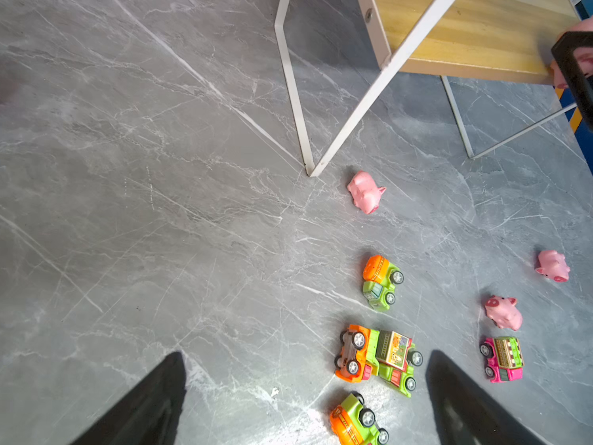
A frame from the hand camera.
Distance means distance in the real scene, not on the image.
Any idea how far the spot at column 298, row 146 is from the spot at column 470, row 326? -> 30.2 cm.
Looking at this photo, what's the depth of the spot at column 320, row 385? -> 25.9 cm.
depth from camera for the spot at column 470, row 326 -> 33.0 cm.
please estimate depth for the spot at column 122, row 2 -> 29.1 cm.
